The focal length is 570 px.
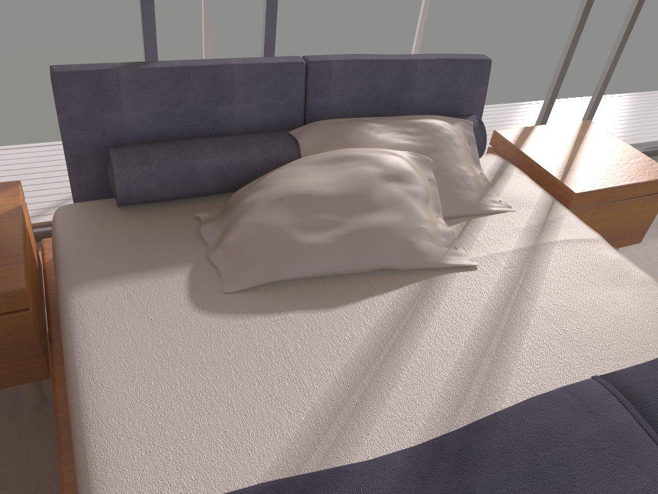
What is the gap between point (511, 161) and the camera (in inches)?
103

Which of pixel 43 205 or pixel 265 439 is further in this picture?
pixel 43 205

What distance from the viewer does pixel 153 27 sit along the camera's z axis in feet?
7.05

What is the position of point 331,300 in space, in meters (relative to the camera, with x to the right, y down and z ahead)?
(0.01, 0.15, 1.65)

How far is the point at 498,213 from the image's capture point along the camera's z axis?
2121 millimetres

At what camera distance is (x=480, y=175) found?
2.22m

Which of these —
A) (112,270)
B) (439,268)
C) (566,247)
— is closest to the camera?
(112,270)

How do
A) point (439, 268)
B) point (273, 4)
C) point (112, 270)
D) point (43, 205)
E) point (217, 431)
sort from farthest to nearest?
point (43, 205) > point (273, 4) > point (439, 268) > point (112, 270) > point (217, 431)

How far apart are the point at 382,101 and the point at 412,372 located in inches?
46.2

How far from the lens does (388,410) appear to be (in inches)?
54.2

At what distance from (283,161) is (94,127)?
2.05 ft

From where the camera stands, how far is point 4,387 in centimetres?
173

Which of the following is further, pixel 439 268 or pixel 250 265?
pixel 439 268

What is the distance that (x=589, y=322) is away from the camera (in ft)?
5.60

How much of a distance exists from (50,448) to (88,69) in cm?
119

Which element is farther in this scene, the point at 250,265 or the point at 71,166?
the point at 71,166

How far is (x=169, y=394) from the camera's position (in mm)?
1336

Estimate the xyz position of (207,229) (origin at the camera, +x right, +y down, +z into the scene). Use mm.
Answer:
(-383, -54, 1801)

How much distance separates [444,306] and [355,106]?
0.91 metres

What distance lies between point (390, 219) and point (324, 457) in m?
0.78

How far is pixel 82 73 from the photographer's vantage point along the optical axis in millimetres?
1756

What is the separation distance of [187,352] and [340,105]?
116 centimetres

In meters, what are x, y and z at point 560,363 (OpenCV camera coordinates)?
(0.64, 0.32, 1.56)
